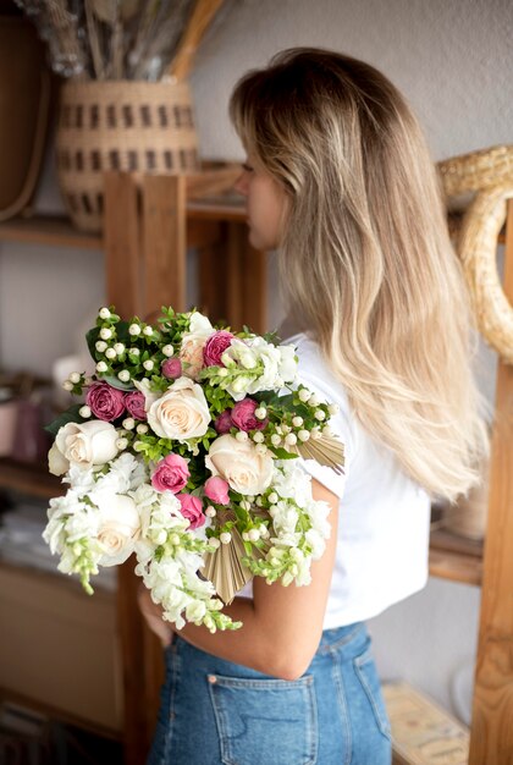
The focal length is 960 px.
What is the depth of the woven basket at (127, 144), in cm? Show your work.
Edge pixels: (97, 81), (97, 232)
Real size ≈ 29.5 cm
Size in pixels = 232 - 81 = 151 px
Distance from the camera = focal length * real size / size in pixels = 960 * 29.5 / 151 = 187.5 cm
